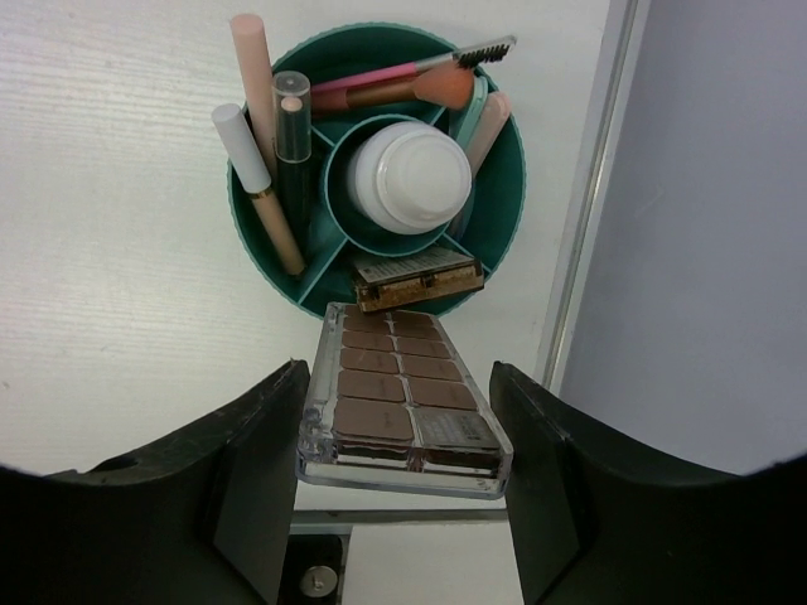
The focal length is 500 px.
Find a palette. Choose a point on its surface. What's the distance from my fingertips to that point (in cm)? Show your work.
Where the fingertips would meet: at (399, 370), depth: about 14.9 cm
Palette: at (399, 419), depth: about 12.3 cm
Forward = object depth - fingertip depth = 12.3 - 14.9 = -2.6 cm
Right of the fingertips: about 0.0 cm
Down from the fingertips: about 0.9 cm
Total distance = sqrt(forward^2 + right^2 + down^2) = sqrt((-2.6)^2 + 0.0^2 + 0.9^2) = 2.8 cm
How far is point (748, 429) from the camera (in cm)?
28.7
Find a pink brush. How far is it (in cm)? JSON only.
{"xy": [492, 51], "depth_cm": 22.0}
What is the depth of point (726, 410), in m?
0.301
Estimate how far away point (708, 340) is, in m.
0.318
